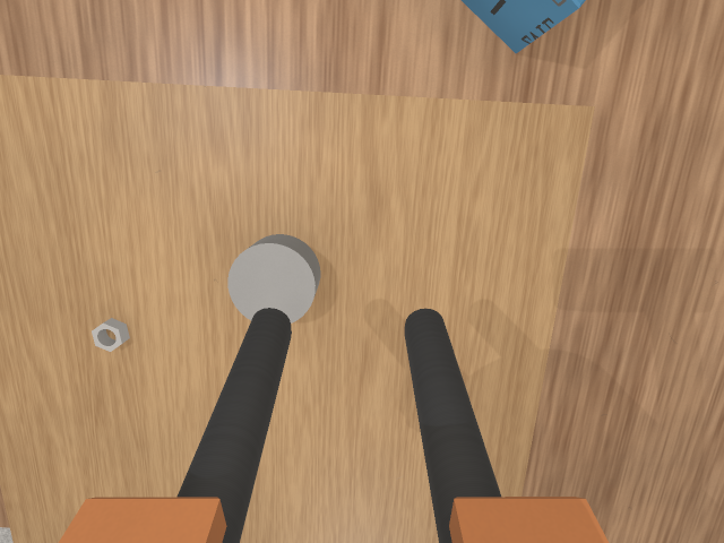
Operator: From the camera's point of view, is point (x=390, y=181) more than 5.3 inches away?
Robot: Yes.
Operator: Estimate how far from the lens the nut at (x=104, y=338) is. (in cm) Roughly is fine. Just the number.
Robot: 24
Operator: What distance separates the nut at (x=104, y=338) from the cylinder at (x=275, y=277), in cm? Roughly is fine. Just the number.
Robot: 12
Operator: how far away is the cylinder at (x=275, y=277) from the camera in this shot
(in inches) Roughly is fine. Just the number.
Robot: 8
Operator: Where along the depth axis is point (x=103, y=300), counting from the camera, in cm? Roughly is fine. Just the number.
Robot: 24
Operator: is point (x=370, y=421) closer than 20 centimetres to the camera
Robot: No.
